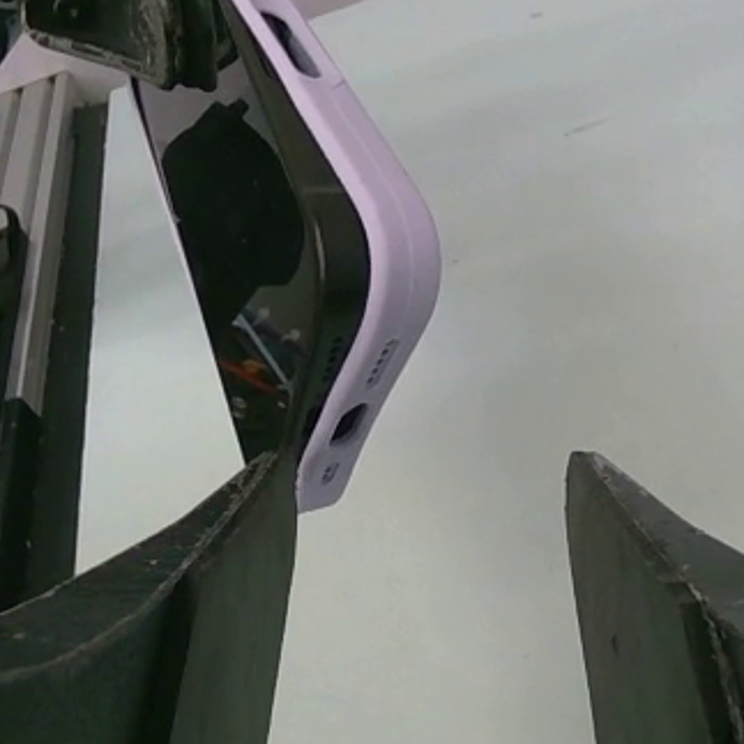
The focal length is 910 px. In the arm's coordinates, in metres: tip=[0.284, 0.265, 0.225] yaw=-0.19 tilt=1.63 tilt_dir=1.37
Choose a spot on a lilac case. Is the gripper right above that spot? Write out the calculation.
Lilac case: at (392, 210)
Going straight down, the gripper lands at: (429, 468)
Gap right in the picture ≈ 0.005 m, ignoring height (the point only appears left of the landing spot because of the viewpoint)
Gap up in the picture ≈ 0.012 m
Picture right, in the arm's axes = (cos(yaw), sin(yaw)) = (cos(-0.19), sin(-0.19)) = (0.982, -0.189)
Picture up, in the arm's axes = (-sin(yaw), cos(yaw)) = (0.189, 0.982)
Move = gap right × picture right + gap up × picture up = 0.005 × (0.982, -0.189) + 0.012 × (0.189, 0.982) = (0.007, 0.011) m
New position = tip + move = (0.284, 0.265) + (0.007, 0.011) = (0.291, 0.276) m
Distance to move = √(0.007² + 0.011²) = 0.013 m
Lined up (within 0.02 m)? 0.013 < 0.02, so yes
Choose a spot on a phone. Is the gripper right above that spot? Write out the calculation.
Phone: at (312, 247)
Going straight down, the gripper lands at: (429, 468)
Gap right in the picture ≈ -0.008 m
Gap up in the picture ≈ 0.011 m
Picture right, in the arm's axes = (cos(yaw), sin(yaw)) = (cos(-0.19), sin(-0.19)) = (0.982, -0.189)
Picture up, in the arm's axes = (-sin(yaw), cos(yaw)) = (0.189, 0.982)
Move = gap right × picture right + gap up × picture up = -0.008 × (0.982, -0.189) + 0.011 × (0.189, 0.982) = (-0.006, 0.012) m
New position = tip + move = (0.284, 0.265) + (-0.006, 0.012) = (0.278, 0.277) m
Distance to move = √((-0.006)² + 0.012²) = 0.013 m
Lined up (within 0.02 m)? 0.013 < 0.02, so yes
